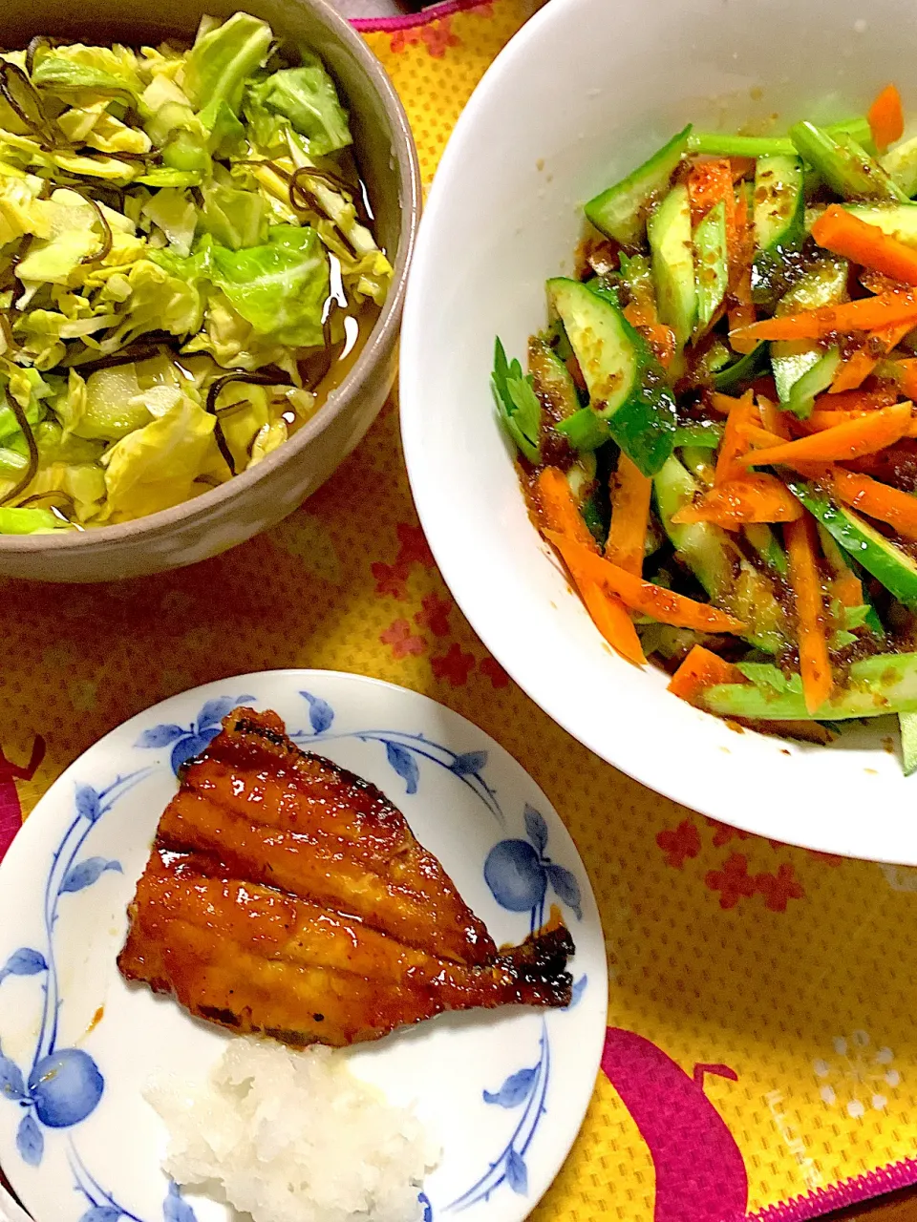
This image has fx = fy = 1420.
Prompt: The carrot stick at (642,592) — how wide is it in reality?
Response: ~0.007 m

Prompt: I'm curious how wide the grilled fish fillet is.
Response: ~0.072 m

Prompt: How much does the grilled fish fillet measure along its longest side?
Response: ~0.117 m

Prompt: What's the camera depth reading for the cucumber stick at (616,374)?
Response: ~0.323 m

Prompt: So how far is the cucumber stick at (616,374) from the grilled fish fillet at (312,903)?
Response: ~0.164 m

Prompt: how long is the carrot stick at (642,592)
Response: ~0.052 m

